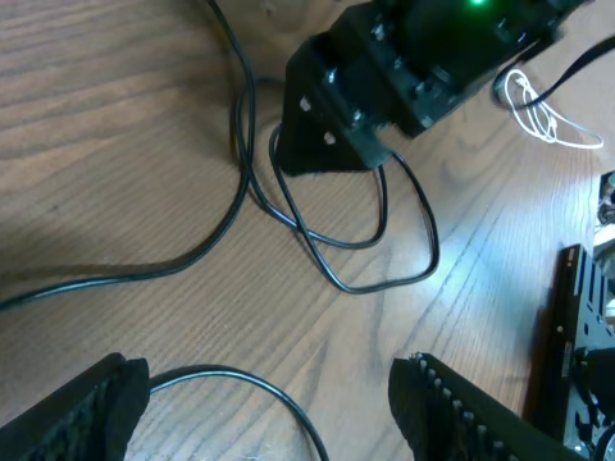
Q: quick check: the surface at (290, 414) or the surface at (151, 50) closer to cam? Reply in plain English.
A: Going with the surface at (290, 414).
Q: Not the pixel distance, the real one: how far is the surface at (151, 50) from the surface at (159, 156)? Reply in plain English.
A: Somewhere around 8.4 cm.
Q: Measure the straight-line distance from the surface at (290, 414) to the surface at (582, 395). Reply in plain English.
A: approx 29.2 cm
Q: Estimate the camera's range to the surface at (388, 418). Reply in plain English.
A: Its depth is about 28.4 cm.
